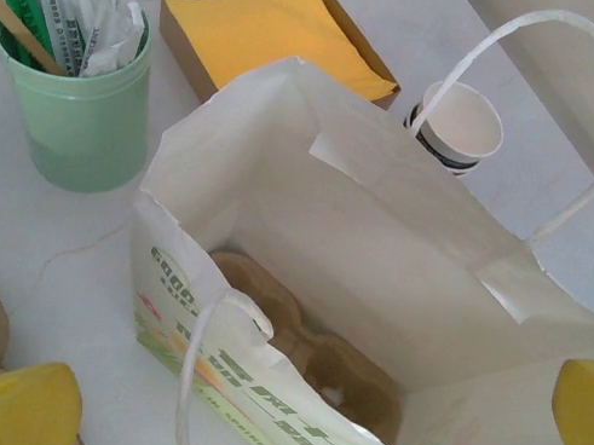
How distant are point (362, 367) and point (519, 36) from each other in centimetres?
66.4

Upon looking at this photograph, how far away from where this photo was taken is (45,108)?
1.109 ft

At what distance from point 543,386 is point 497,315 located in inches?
1.69

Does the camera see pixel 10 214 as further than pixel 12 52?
Yes

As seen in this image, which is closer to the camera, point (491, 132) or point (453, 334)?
point (453, 334)

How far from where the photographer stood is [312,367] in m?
0.411

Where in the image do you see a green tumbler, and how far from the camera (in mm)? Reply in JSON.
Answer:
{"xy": [84, 115], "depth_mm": 348}

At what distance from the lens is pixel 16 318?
384 millimetres

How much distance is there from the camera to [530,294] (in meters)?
0.240

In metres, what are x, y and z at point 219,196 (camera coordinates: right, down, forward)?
(-0.050, -0.017, 0.310)

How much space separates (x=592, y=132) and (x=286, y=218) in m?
0.624

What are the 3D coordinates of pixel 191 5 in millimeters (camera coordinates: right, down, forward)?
(-115, -236, 512)

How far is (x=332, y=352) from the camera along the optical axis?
1.327 ft

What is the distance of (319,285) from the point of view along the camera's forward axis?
37.5 centimetres

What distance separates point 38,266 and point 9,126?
0.148 meters

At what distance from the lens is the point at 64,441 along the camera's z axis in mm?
93

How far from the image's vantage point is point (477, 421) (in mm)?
285

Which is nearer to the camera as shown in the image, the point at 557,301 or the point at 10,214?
the point at 557,301
